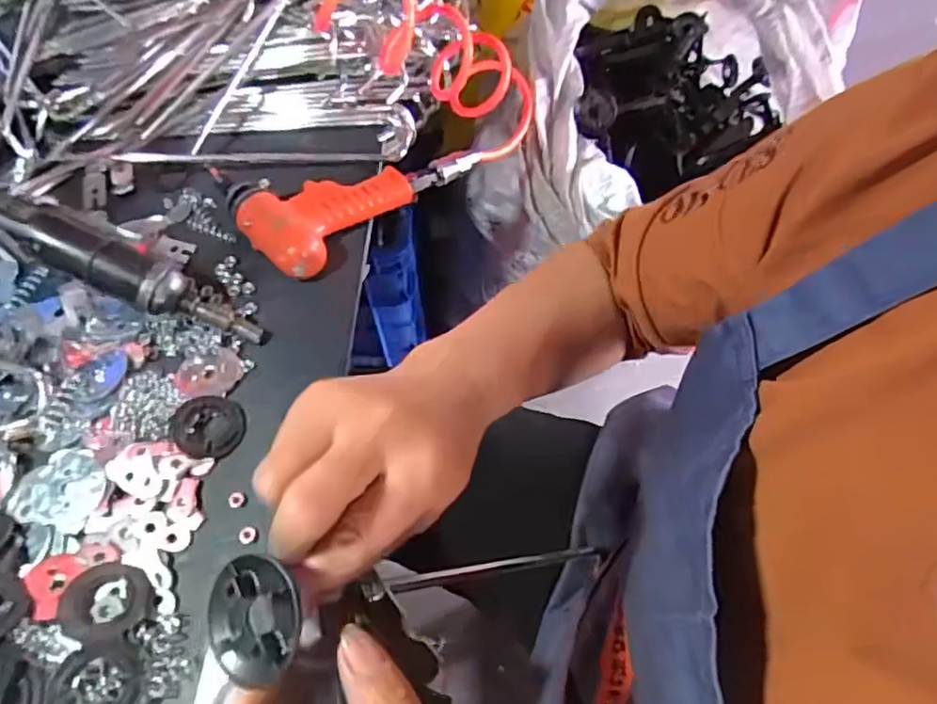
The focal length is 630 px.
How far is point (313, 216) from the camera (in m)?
0.54
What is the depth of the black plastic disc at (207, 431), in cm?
45.3
